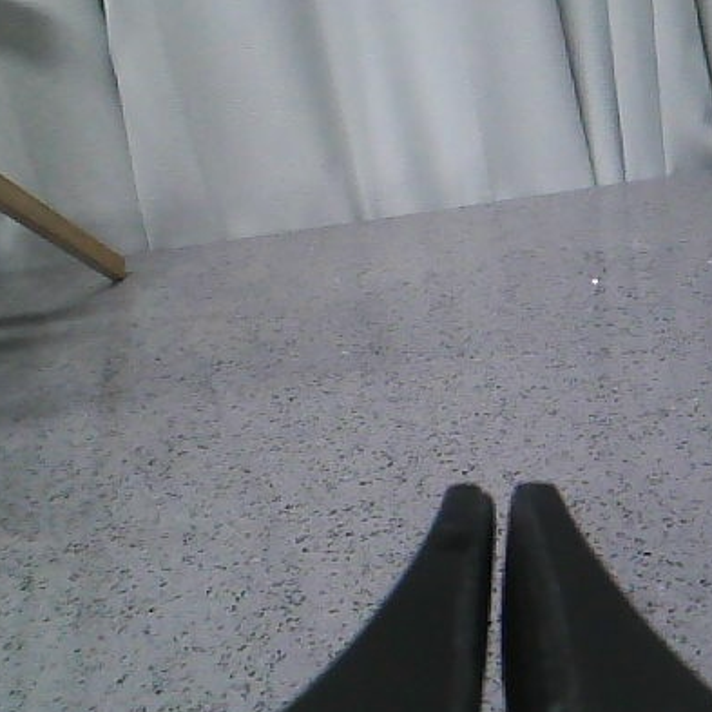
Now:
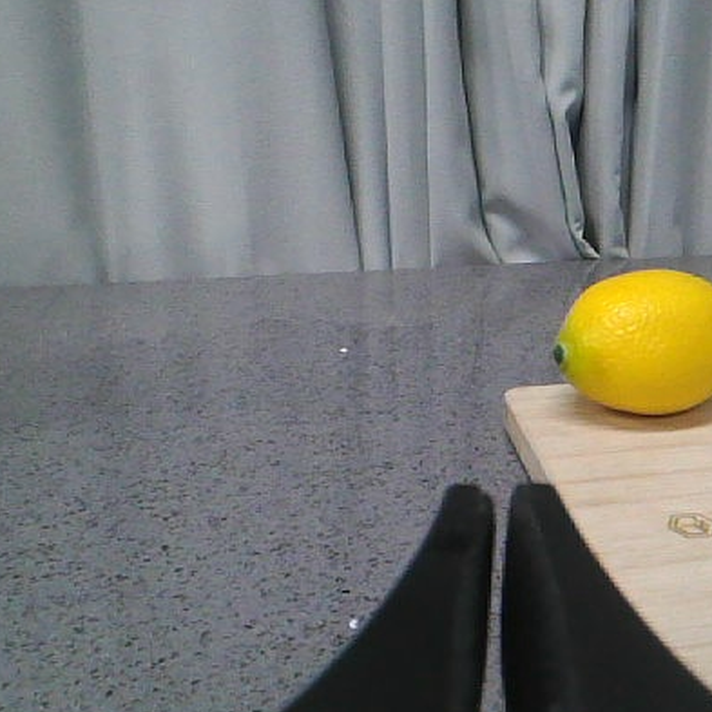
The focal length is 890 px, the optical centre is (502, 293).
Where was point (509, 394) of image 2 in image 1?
out of view
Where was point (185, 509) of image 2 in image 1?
[480, 463]
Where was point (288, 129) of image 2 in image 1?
[514, 52]
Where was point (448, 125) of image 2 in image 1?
[677, 25]
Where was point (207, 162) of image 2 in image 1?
[439, 95]
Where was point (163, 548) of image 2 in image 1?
hidden
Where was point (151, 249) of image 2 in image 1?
[397, 185]
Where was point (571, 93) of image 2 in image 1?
out of view
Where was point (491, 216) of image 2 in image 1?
out of view
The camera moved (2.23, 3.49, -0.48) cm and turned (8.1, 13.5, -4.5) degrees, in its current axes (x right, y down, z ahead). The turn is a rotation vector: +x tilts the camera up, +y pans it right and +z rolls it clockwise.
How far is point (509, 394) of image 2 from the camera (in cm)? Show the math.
In image 1: out of view, so can't triangulate
Depth ≈ 43.2 cm
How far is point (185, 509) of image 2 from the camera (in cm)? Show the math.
In image 1: (480, 463)
Lens distortion: small
Corrected for the turn = (480, 463) rotated by (-8.1, -13.5, 4.5) degrees = (240, 596)
Shift in y = 596 - 509 = 87 px
Pixels from centre = 596 - 293 = 303 px
Depth = (focal length · move down - pixels from centre · move ahead) / shift = (890 · 3.49 - 303 · (-0.48)) / 87 = (3106.1 - (-145.44)) / 87 = 3251.54 / 87 = 37.4 cm
